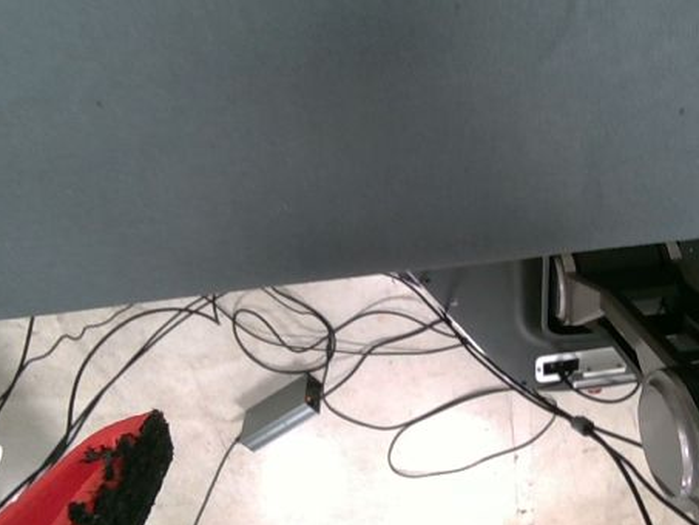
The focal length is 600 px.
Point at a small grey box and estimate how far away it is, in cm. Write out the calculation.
Location: (290, 405)
Opposite edges: (240, 436), (322, 387)
Size in pixels = √((322 - 240)² + (436 - 387)²) = 96 px
Physical size ≈ 22.5 cm
Depth = focal length · physical size / size in pixels = 600 · 22.5 / 96 = 140.6 cm
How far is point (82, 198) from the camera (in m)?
0.171
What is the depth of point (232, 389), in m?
1.396
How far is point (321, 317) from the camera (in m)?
1.289
